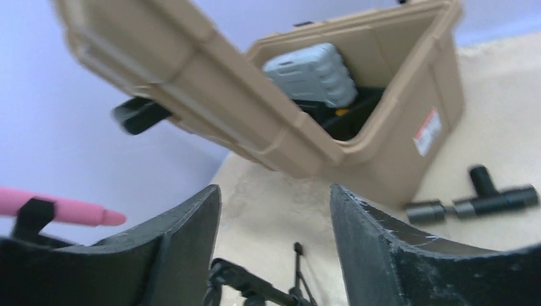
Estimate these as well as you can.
left or right from the gripper to the tripod stand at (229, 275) = Left.
the pink handle distance from lens = 36.4 cm.
the pink handle lateral offset from jaws = Left 26.3 cm.
fingertip distance (the tan case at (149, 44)) = 10.9 cm.
